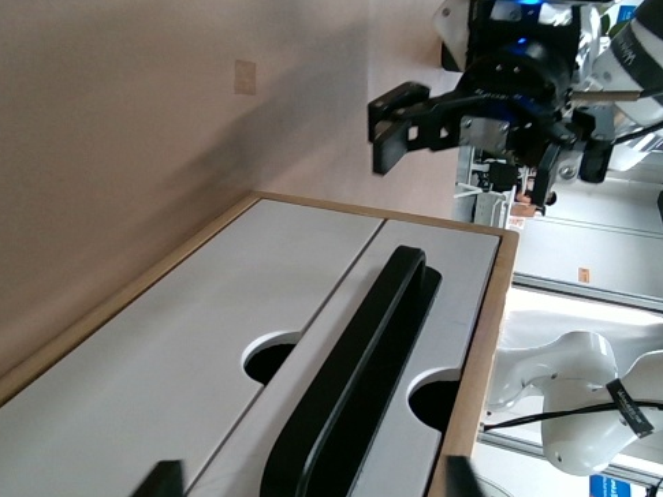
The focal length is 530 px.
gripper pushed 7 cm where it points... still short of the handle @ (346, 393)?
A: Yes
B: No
B
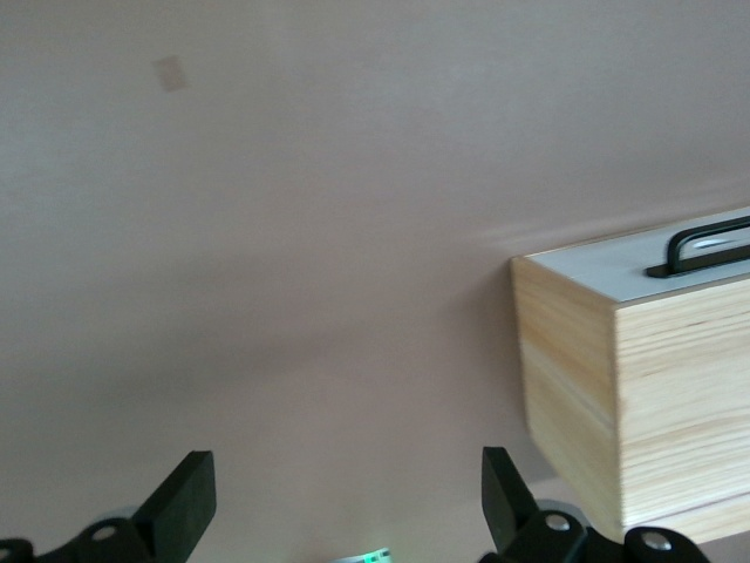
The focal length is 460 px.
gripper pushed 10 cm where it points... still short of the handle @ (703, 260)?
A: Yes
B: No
A
